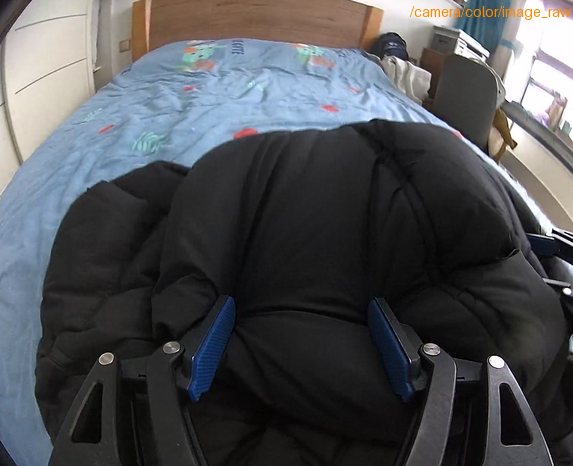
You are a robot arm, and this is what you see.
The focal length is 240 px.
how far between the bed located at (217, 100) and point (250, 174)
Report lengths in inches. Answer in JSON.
{"answer_in": 18.5}
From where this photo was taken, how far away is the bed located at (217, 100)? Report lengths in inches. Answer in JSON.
{"answer_in": 18.8}
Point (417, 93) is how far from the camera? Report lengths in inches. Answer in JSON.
{"answer_in": 44.4}
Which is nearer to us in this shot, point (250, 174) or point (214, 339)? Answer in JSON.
{"answer": "point (214, 339)"}
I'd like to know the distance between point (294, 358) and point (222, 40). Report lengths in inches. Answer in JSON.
{"answer_in": 56.1}
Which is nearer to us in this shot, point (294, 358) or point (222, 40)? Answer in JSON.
{"answer": "point (294, 358)"}
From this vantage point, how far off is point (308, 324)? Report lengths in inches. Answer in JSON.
{"answer_in": 3.7}
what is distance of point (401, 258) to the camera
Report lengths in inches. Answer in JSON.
{"answer_in": 4.0}
